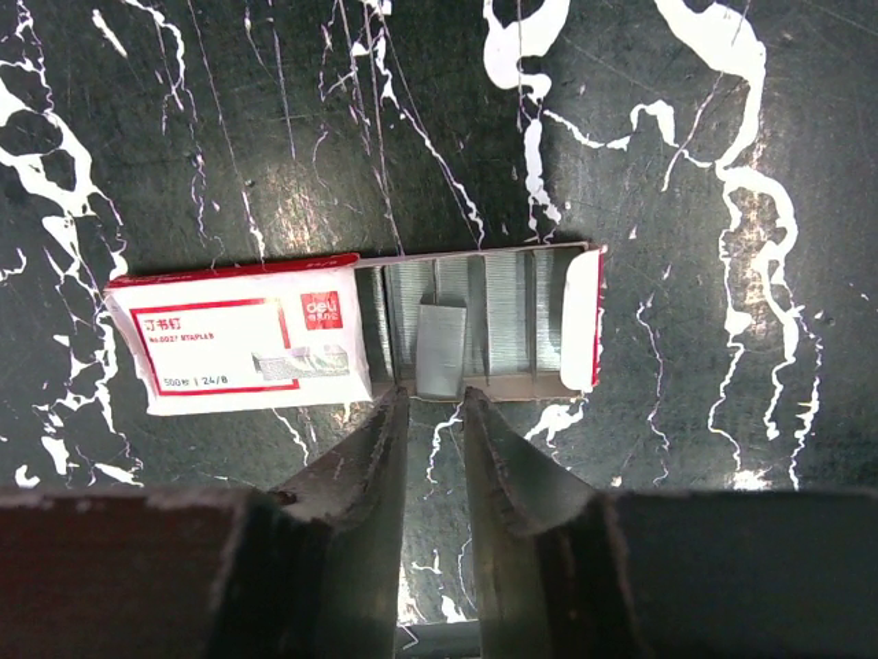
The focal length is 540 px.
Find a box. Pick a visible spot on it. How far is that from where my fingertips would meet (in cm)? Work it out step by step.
Where the fingertips would meet: pixel (438, 405), depth: about 14.9 cm
Box: pixel (309, 330), depth: about 14.2 cm
Forward = object depth - fingertip depth = 14.2 - 14.9 = -0.7 cm
Right of the fingertips: about -3.4 cm
Down from the fingertips: about -2.1 cm
Straight-line distance = sqrt(forward^2 + right^2 + down^2) = sqrt((-0.7)^2 + (-3.4)^2 + (-2.1)^2) = 4.1 cm
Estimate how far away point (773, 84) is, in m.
0.126
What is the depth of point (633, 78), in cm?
12.7
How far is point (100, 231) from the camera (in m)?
0.147
